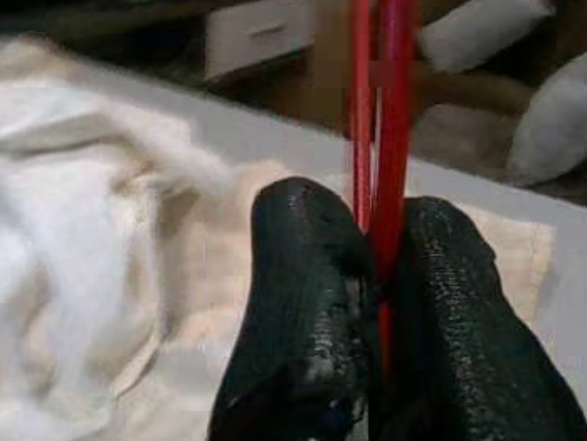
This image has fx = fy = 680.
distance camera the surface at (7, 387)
Approximately 33.3 centimetres
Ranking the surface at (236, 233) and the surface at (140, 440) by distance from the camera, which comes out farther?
The surface at (236, 233)
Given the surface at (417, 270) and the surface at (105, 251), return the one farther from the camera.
The surface at (105, 251)
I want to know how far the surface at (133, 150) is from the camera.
Approximately 43.0 centimetres
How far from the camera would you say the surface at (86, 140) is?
Approximately 42.3 centimetres
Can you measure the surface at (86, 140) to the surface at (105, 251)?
Approximately 9.5 centimetres
